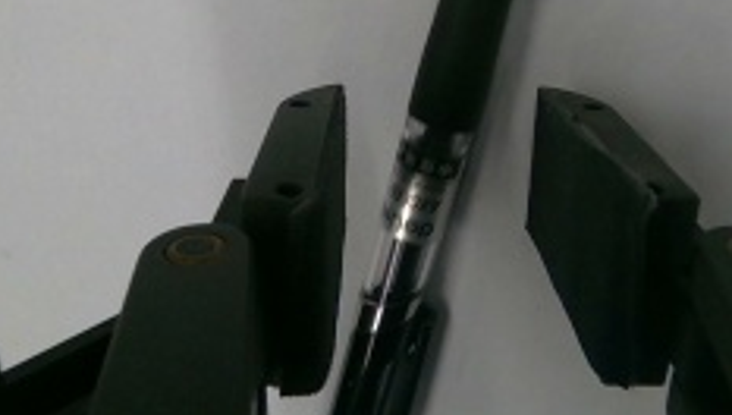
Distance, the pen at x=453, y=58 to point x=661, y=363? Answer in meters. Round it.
0.05 m
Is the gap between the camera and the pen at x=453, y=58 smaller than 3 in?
Nope
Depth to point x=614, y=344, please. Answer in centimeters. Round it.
8 cm
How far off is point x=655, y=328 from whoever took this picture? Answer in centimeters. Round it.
8 cm
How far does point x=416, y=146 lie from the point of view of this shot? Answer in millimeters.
114 mm
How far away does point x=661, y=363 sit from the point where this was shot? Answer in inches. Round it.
3 in
